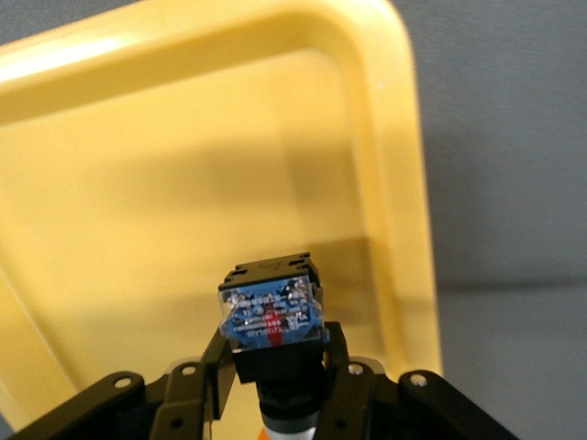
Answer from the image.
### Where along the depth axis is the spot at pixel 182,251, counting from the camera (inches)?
7.1 in

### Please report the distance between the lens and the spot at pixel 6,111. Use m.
0.156 m

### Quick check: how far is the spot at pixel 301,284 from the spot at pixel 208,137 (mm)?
76 mm

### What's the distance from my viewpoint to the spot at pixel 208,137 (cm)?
15.5 cm

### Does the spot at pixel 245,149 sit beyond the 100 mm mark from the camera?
yes

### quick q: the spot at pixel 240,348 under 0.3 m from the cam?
yes

